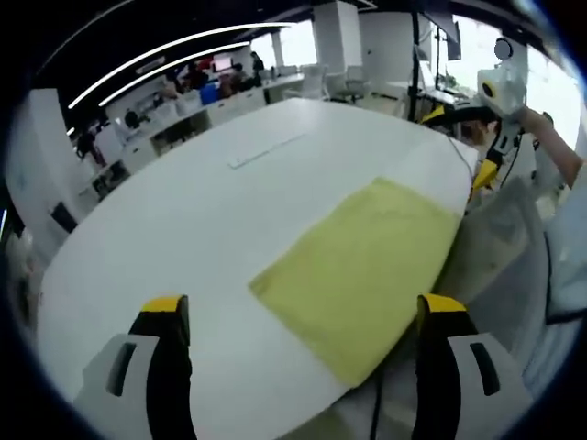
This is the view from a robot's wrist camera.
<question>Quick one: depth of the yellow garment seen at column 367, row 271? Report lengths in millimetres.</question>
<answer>271 mm.</answer>
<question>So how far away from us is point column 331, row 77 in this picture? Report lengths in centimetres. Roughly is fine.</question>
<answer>286 cm.</answer>
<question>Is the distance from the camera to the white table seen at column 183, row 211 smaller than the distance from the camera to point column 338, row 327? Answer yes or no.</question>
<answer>No.</answer>
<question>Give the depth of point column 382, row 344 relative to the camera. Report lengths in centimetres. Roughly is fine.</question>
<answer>19 cm.</answer>
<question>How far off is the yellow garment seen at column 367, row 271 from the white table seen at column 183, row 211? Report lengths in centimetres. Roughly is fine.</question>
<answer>45 cm.</answer>
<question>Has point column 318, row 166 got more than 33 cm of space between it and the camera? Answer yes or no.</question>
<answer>Yes.</answer>
